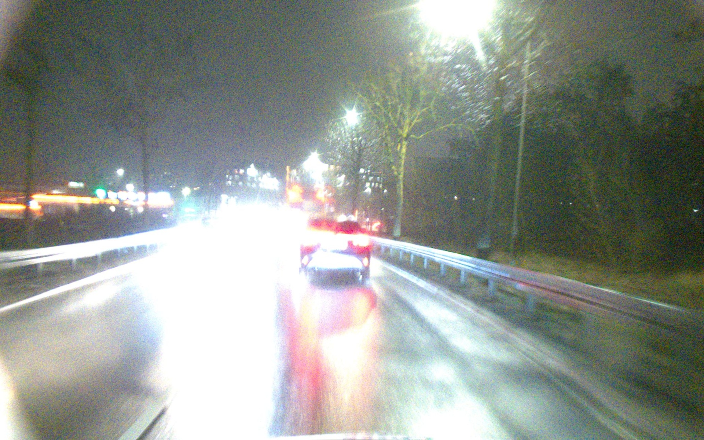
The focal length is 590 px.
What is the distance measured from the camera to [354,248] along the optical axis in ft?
43.4

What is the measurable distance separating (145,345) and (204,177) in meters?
54.0

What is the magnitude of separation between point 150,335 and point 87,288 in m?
5.87

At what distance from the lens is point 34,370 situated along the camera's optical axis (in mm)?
5692

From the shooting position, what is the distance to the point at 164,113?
999 inches

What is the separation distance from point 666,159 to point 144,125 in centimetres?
2486

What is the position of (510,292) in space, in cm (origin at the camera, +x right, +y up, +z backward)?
(309, -146, -1195)

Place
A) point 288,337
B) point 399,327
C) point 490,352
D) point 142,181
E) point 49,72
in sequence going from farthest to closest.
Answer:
1. point 142,181
2. point 49,72
3. point 399,327
4. point 288,337
5. point 490,352

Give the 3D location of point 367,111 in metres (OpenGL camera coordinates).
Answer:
(0.48, 4.67, -27.60)

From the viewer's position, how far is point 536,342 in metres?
7.13

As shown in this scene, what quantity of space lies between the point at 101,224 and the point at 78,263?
1451 cm

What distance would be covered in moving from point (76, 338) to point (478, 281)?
906 cm

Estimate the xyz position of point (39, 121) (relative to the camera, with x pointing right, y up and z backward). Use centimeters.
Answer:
(-732, 209, -1361)

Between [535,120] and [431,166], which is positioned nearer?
[535,120]

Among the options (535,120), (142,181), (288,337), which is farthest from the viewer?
(142,181)

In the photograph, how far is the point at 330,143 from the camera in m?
38.2

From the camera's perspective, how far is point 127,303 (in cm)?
1040

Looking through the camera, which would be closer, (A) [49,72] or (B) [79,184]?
(A) [49,72]

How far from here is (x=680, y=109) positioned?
1125 inches

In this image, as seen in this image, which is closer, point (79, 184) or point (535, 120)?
point (535, 120)

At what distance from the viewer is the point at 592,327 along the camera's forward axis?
757 centimetres

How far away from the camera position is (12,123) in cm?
1333

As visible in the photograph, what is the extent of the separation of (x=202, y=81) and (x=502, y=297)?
19073 millimetres
